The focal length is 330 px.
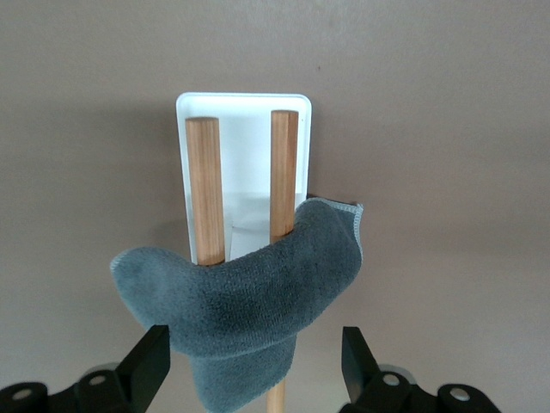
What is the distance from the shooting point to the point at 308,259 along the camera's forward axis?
0.206 m

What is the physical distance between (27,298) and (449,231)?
0.422 m

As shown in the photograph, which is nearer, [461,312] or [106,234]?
[106,234]

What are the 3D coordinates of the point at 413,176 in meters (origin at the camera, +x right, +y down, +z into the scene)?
(0.124, -0.030, 0.303)

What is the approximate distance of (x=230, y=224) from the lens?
0.303 meters

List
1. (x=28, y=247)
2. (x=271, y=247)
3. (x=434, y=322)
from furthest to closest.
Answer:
(x=434, y=322) → (x=28, y=247) → (x=271, y=247)

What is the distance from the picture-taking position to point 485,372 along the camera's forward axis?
1.399ft

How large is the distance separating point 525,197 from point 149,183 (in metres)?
0.355

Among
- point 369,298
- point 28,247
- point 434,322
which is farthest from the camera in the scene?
point 434,322

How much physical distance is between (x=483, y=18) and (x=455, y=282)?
0.252m

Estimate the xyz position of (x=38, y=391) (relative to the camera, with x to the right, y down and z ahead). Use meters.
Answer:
(-0.072, 0.055, 0.100)

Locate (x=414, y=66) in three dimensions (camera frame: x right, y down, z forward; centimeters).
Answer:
(10.9, -11.4, 26.4)

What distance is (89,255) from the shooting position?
1.017ft

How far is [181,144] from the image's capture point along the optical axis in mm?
268

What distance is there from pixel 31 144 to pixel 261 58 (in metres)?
0.196

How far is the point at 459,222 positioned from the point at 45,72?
1.243ft

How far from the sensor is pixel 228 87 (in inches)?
10.19

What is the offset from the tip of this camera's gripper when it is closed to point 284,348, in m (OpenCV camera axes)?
(0.015, 0.031, 0.061)

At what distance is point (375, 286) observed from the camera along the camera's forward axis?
0.353 meters

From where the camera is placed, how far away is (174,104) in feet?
0.856

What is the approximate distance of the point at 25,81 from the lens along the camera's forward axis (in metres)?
0.245

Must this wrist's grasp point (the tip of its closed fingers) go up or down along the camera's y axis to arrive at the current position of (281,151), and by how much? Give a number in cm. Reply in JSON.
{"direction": "up", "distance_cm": 9.4}

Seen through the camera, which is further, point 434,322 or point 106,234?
point 434,322

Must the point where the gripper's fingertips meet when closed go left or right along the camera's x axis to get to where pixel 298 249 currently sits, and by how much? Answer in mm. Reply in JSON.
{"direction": "right", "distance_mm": 23}

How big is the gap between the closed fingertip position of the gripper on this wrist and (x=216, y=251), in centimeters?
4.7

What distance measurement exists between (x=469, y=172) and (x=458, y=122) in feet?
0.166

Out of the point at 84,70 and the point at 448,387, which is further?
the point at 84,70
